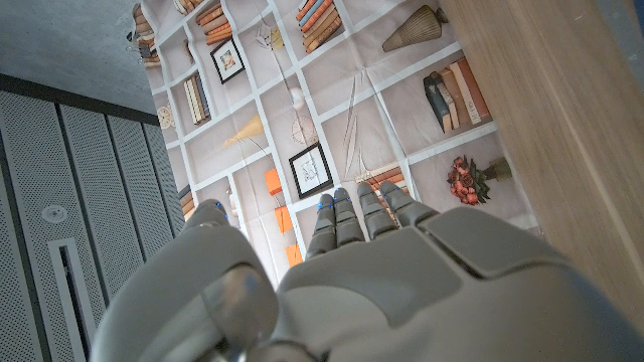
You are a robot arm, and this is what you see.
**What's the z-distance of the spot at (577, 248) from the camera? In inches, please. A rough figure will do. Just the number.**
14

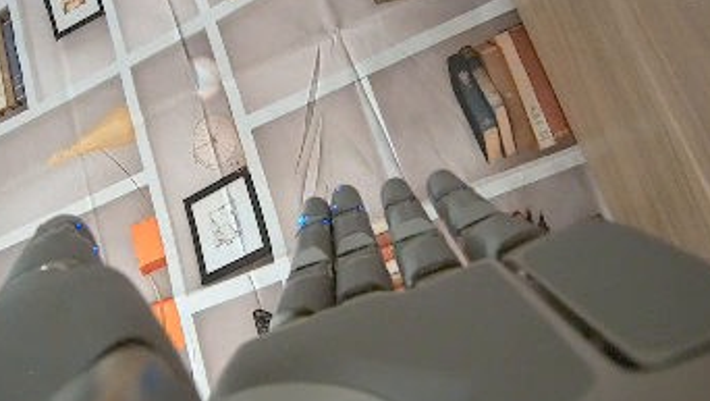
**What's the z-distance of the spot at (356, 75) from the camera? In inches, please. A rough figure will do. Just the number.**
22

